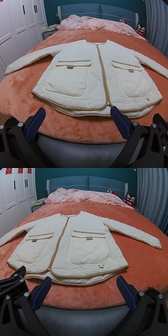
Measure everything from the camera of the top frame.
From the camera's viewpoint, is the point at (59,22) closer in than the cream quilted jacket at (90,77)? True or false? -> False
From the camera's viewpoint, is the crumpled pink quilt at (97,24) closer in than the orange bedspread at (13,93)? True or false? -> False
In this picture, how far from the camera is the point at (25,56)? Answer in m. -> 0.444m
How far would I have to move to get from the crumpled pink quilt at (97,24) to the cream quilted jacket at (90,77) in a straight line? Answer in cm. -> 131.7cm
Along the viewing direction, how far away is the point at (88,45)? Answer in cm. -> 51.5cm
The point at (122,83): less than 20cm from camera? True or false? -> False
